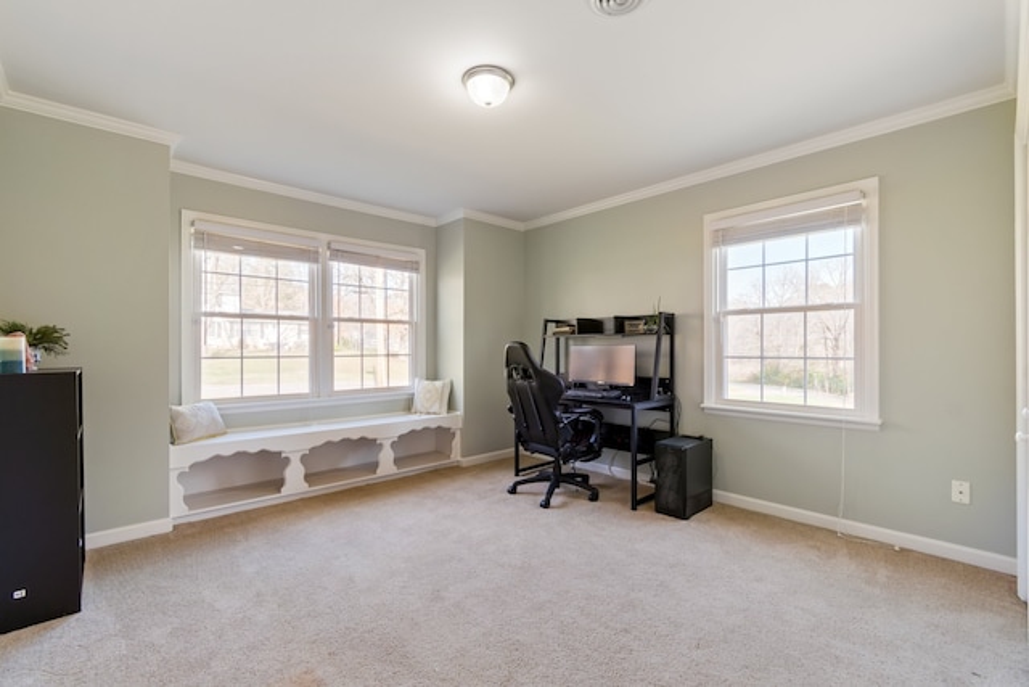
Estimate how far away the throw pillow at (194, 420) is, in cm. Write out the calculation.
Edges: (169, 423), (225, 423)
Real size ≈ 37.8 cm
Size in pixels = 225 − 169 = 56 px
Focal length ≈ 490 px
Distance = focal length × real size / size in pixels = 490 × 37.8 / 56 = 330.8 cm
